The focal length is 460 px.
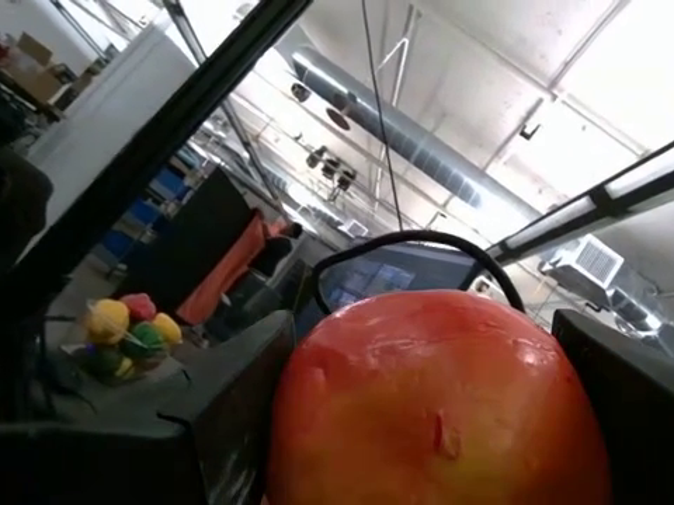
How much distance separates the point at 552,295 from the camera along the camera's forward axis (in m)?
3.866

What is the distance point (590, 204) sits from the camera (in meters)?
2.396

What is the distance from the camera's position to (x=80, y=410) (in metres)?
0.789

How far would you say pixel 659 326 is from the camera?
10.787ft

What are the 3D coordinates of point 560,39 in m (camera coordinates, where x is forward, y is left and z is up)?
(2.228, -1.145, 1.089)

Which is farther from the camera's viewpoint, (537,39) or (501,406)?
(537,39)

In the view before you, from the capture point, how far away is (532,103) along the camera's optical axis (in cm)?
267.0

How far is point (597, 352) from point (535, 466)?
26 mm

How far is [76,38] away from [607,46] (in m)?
3.883

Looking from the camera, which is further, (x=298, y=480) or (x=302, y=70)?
(x=302, y=70)

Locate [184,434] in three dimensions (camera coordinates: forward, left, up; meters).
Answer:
(0.063, 0.020, -0.024)

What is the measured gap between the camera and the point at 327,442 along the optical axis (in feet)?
0.258

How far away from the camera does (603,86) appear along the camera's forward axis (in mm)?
2262

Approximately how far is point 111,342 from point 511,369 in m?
1.075

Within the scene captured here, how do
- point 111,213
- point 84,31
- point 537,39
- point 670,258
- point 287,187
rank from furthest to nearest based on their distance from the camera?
point 287,187 → point 84,31 → point 670,258 → point 537,39 → point 111,213

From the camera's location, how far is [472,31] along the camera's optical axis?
2572 millimetres

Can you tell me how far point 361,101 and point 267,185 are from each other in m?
1.933
